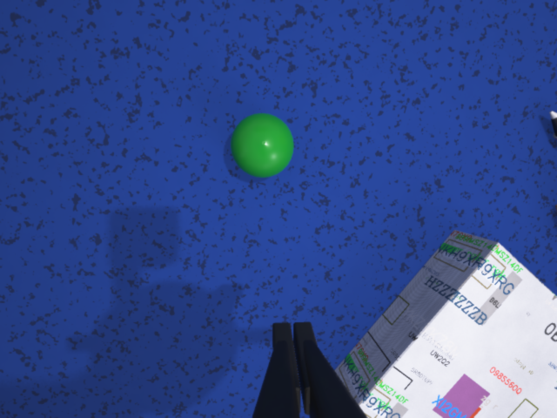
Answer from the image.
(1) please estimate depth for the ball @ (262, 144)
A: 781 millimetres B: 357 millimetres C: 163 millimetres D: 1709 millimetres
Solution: C
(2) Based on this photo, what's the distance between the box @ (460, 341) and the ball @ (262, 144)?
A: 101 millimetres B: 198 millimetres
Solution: B
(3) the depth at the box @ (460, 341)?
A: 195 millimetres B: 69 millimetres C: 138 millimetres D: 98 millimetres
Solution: A
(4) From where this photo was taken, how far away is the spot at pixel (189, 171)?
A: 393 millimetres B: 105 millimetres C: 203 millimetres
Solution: C
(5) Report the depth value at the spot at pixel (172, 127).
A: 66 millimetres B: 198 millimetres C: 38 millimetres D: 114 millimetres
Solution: B
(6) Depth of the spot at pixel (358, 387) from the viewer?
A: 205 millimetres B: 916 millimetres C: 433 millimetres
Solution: A
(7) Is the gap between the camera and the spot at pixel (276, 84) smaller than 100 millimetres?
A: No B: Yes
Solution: A
